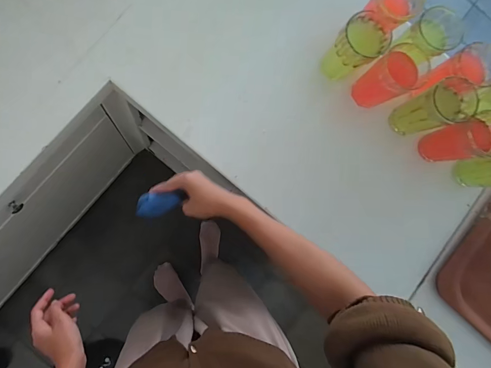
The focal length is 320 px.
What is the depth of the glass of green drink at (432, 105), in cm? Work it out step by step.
Endpoints: (390, 126), (476, 88)
True size: about 17.3 cm
Apparent size = sqrt((476 - 390)^2 + (126 - 88)^2) = 94 px
Distance from the camera = focal length * true size / apparent size = 320 * 17.3 / 94 = 58.9 cm
